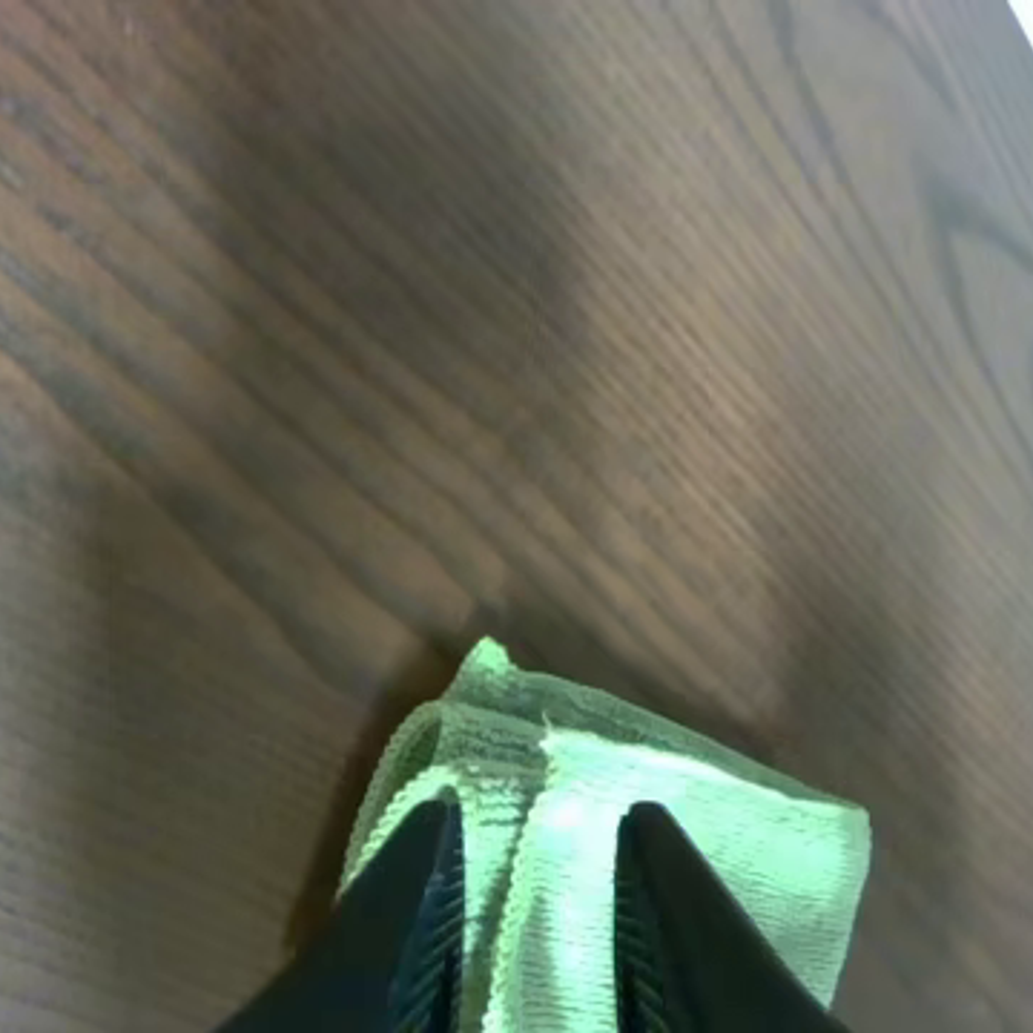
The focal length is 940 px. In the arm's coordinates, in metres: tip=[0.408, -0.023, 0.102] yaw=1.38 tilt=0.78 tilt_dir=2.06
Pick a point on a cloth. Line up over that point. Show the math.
Cloth: at (546, 756)
Where the gripper would land: (184, 687)
Offset right in the picture ≈ 0.053 m
Offset up in the picture ≈ -0.011 m
Picture right, in the arm's axes = (cos(yaw), sin(yaw)) = (cos(1.38), sin(1.38)) = (0.190, 0.982)
Picture up, in the arm's axes = (-sin(yaw), cos(yaw)) = (-0.982, 0.190)
Move = offset right × picture right + offset up × picture up = 0.053 × (0.190, 0.982) + (-0.011) × (-0.982, 0.190) = (0.021, 0.050) m
Goal = tip + move = (0.408, -0.023) + (0.021, 0.050) = (0.429, 0.027) m
Length of the move = √(0.021² + 0.050²) = 0.054 m
Lined up before the move (within 0.02 m)? 0.054 ≥ 0.02, so no
